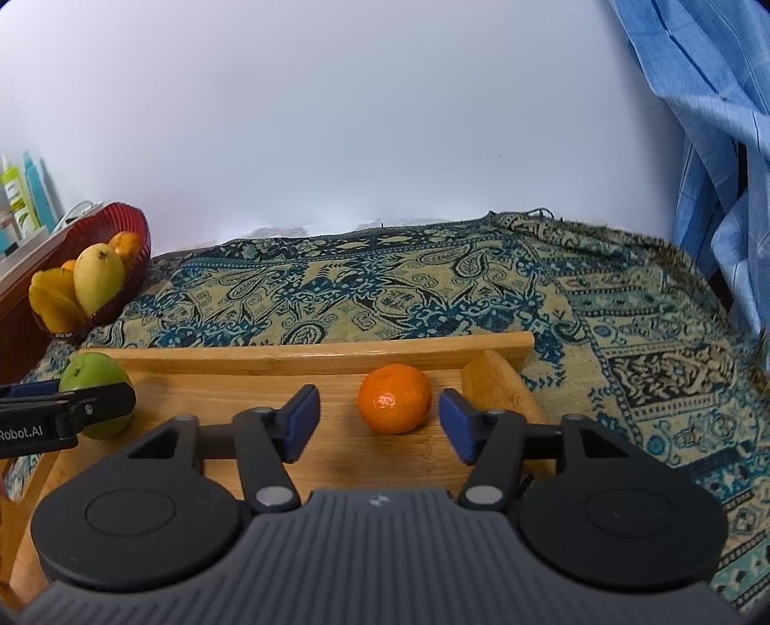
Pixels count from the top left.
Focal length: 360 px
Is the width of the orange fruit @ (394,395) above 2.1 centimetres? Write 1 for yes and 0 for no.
1
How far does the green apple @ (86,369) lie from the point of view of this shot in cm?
About 16.4 centimetres.
